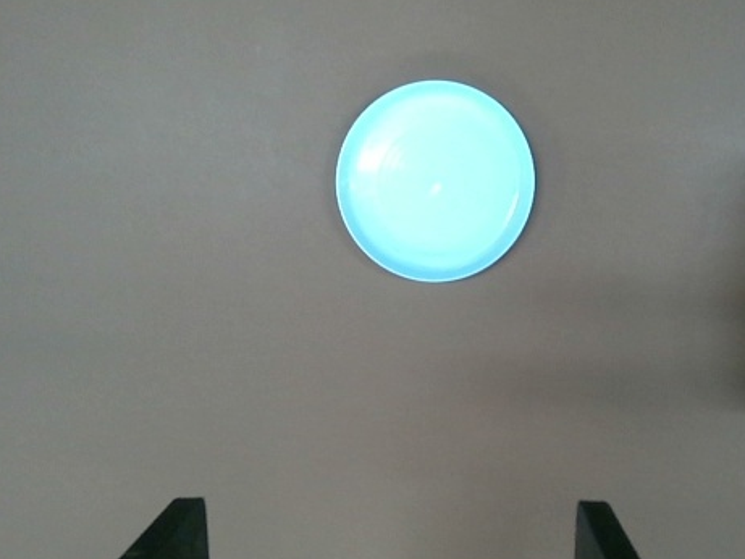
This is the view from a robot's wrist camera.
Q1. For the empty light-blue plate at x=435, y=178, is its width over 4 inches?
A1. Yes

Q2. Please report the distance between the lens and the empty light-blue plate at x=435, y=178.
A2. 60 centimeters

